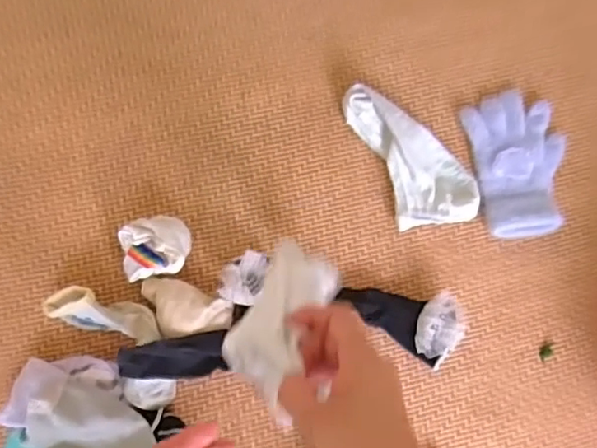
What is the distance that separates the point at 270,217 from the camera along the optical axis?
0.572m

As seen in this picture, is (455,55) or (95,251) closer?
(95,251)

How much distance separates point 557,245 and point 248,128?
0.340m

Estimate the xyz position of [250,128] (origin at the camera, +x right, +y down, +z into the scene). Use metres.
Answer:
(-0.048, -0.096, 0.576)

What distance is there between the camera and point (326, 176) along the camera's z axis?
58.2 cm

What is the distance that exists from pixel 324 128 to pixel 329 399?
0.310 metres

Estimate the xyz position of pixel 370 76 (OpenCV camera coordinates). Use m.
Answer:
(0.074, -0.152, 0.591)

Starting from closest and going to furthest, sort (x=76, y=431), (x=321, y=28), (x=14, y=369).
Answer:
(x=76, y=431), (x=14, y=369), (x=321, y=28)

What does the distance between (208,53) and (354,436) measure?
0.397 m

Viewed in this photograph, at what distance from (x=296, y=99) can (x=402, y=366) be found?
28.7cm

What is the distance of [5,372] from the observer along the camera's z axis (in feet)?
1.745

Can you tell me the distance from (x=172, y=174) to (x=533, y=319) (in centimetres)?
39.0

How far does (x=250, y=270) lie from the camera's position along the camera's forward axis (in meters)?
0.535

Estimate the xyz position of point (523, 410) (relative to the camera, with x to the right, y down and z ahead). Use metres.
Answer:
(0.223, 0.185, 0.570)

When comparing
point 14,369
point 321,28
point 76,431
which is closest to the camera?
point 76,431

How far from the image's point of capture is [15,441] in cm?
51.0

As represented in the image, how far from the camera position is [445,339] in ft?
1.801

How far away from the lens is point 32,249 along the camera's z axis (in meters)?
0.541

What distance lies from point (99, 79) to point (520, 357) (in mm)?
501

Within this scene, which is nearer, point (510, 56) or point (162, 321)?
point (162, 321)

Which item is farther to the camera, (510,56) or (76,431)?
(510,56)

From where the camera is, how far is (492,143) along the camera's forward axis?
1.914ft

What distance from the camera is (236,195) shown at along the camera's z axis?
0.569 metres
